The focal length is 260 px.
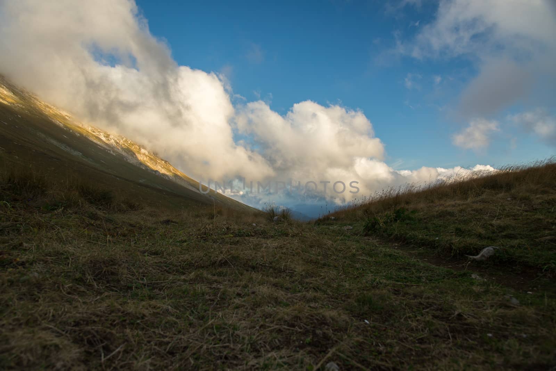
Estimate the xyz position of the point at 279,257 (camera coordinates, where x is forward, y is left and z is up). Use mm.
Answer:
(4559, -21, -1261)

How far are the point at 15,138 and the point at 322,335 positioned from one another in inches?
3136

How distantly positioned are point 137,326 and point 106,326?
9.6 inches

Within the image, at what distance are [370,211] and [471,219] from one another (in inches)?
150

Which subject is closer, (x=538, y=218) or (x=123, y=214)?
(x=538, y=218)

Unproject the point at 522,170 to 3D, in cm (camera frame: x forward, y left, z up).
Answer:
(835, -786, 50)

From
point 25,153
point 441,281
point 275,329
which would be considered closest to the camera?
point 275,329

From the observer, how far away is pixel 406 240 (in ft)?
19.7

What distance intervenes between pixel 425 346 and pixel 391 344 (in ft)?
0.93

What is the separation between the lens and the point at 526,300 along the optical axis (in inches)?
113

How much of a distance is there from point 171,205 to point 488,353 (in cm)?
6139

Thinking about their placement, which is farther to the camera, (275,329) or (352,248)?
(352,248)

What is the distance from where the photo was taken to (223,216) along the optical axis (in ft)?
29.7

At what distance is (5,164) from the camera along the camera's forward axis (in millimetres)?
6555

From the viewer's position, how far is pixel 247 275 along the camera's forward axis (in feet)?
12.2

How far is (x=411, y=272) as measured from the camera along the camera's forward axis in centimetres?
414

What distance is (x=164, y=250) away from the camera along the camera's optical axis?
454 cm

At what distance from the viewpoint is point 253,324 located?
252 centimetres

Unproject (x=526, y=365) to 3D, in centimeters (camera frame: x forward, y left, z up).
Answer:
(188, -180, -130)

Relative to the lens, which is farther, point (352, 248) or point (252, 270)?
point (352, 248)

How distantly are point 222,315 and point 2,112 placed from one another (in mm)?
114712

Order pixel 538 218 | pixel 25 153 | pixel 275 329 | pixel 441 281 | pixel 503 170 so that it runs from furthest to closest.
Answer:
pixel 25 153
pixel 503 170
pixel 538 218
pixel 441 281
pixel 275 329

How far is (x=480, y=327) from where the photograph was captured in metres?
2.48
